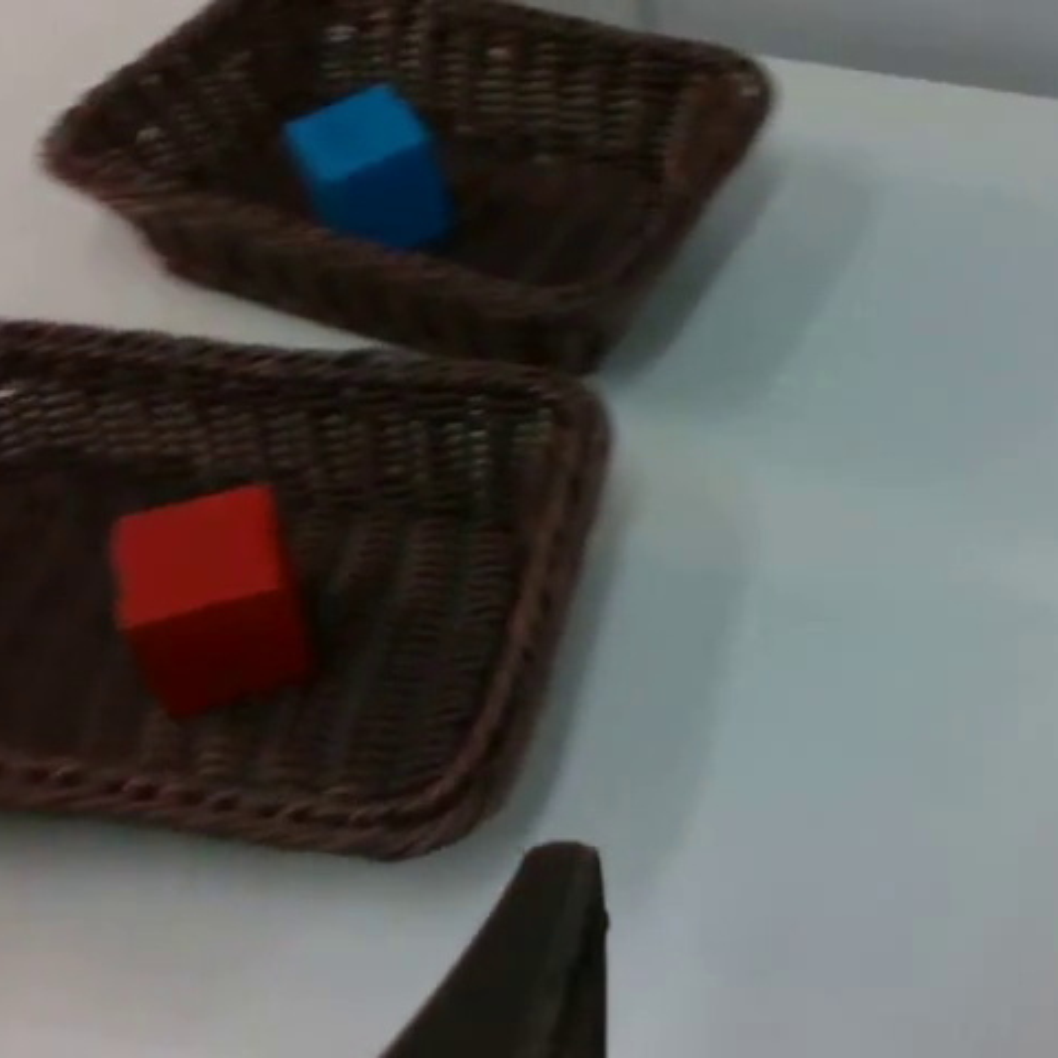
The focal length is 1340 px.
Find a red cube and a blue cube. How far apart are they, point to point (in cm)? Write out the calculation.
Red cube: pixel (210, 596), depth: about 42.9 cm
Blue cube: pixel (369, 162), depth: about 57.3 cm
Gap in the image plane: about 18.2 cm
Depth gap = 57.3 - 42.9 = 14.4 cm
Straight-line distance = sqrt(gap in the image plane^2 + depth gap^2) = sqrt(18.2^2 + 14.4^2) = 23.2 cm
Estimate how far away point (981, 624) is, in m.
0.482
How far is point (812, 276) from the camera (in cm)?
61.5
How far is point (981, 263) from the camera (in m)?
0.615
